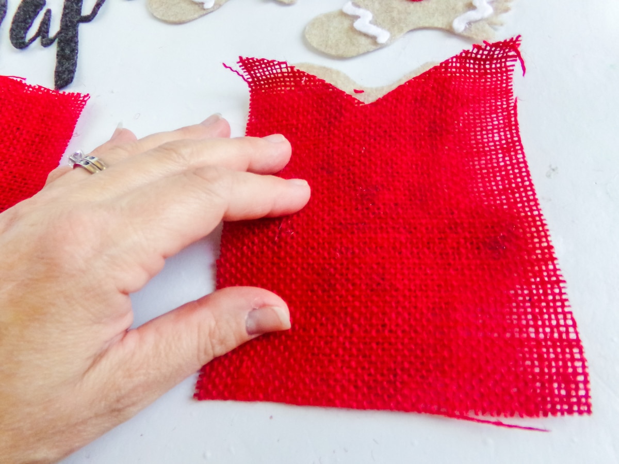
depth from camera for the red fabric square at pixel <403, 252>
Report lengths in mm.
198 mm
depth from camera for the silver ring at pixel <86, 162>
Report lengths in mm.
207 mm
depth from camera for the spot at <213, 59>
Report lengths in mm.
269 mm
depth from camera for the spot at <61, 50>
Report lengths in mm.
281 mm
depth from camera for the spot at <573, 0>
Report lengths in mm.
260 mm
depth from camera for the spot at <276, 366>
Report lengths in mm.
189 mm
